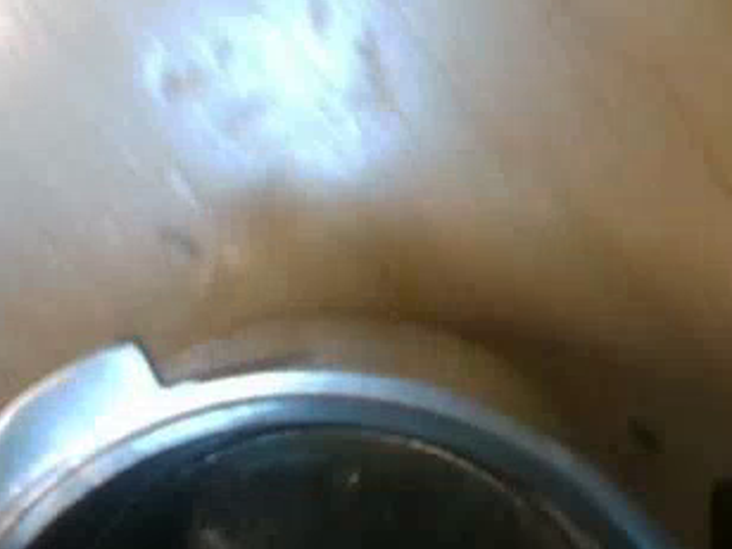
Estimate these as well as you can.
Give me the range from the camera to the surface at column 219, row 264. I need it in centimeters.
Around 13.4 cm.
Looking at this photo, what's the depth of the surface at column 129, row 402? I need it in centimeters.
9.7 cm, roughly.
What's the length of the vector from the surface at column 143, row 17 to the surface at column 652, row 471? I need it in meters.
Looks like 0.063 m.
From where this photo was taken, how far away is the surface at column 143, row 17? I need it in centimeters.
The surface at column 143, row 17 sits about 12.9 cm away.
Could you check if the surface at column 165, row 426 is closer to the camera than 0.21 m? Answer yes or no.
Yes.
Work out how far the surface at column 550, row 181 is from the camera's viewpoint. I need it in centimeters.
13.0 cm.
